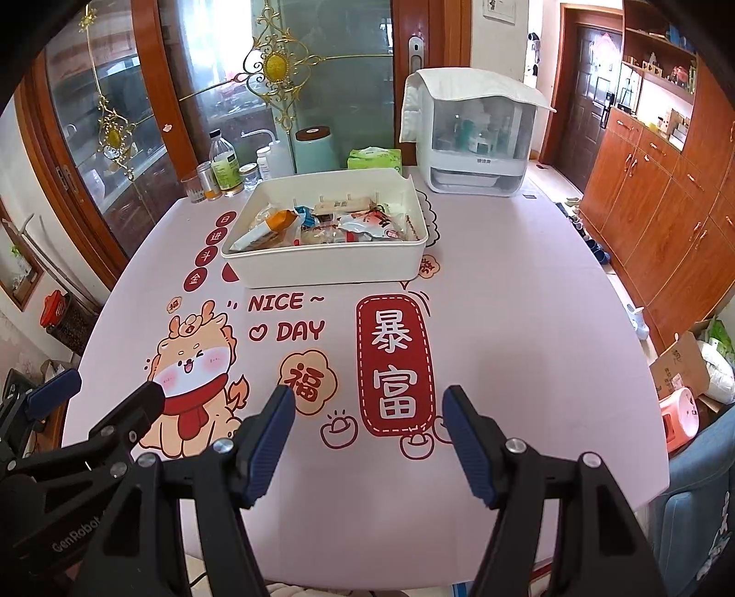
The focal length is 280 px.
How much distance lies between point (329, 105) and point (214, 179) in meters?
0.37

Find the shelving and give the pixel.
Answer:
[662,92]

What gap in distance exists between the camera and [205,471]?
0.06m

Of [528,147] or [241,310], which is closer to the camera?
[241,310]

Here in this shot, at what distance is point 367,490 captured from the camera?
263 millimetres

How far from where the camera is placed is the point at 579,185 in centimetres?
204.7

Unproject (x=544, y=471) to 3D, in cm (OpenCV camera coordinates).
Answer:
(5.3, 4.7, 6.3)

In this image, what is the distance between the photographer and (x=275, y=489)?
263 millimetres

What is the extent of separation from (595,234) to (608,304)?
178.7cm

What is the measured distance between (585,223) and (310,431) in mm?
2336

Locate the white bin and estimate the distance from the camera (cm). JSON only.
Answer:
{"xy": [331, 267], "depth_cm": 40.0}

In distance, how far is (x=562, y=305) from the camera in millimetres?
391

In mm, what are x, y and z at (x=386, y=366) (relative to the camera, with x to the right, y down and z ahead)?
(22, 64, 351)

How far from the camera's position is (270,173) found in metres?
0.62

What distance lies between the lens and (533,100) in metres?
0.37

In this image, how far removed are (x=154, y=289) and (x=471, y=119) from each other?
2.452 feet

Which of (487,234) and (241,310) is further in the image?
(487,234)

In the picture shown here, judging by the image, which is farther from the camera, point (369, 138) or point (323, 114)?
point (369, 138)

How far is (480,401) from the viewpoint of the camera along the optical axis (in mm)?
316
